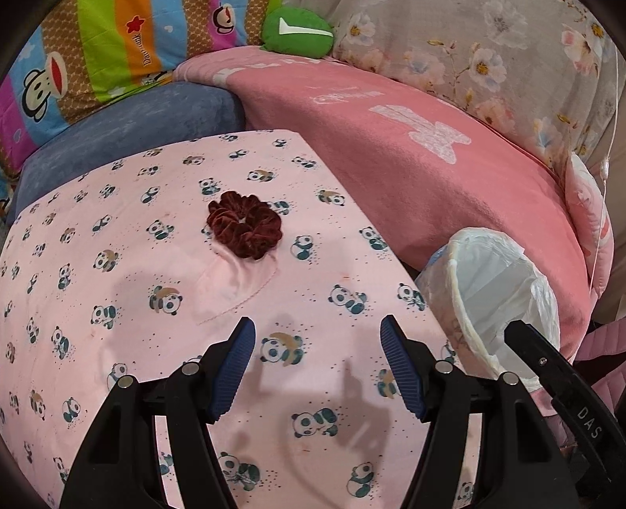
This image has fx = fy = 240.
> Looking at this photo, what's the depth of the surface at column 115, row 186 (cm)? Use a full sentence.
The camera is separated from the surface at column 115, row 186 by 26 cm.
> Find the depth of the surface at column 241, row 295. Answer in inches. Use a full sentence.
The range from the camera to the surface at column 241, row 295 is 8 in.
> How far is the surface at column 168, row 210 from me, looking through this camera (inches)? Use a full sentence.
The surface at column 168, row 210 appears at a camera distance of 10 in.
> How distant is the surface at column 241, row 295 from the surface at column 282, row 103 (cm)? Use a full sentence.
The Euclidean distance from the surface at column 282, row 103 to the surface at column 241, row 295 measures 46 cm.
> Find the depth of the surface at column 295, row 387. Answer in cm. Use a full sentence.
From the lens, the surface at column 295, row 387 is about 17 cm away.
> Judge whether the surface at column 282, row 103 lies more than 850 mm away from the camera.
no
